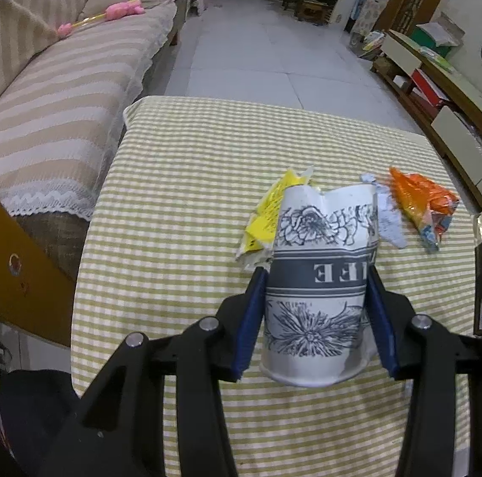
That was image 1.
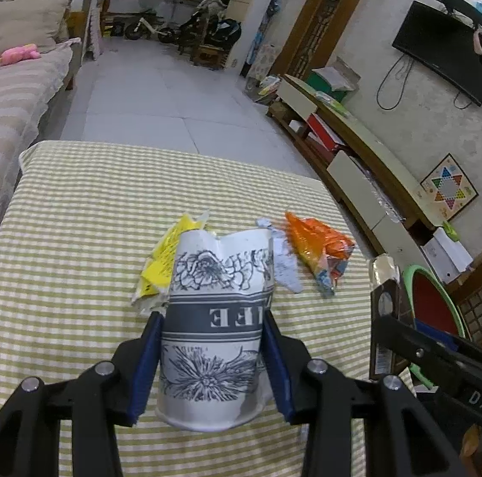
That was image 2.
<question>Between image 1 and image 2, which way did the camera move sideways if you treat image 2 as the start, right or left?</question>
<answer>left</answer>
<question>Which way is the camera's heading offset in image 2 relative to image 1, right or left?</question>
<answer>right</answer>
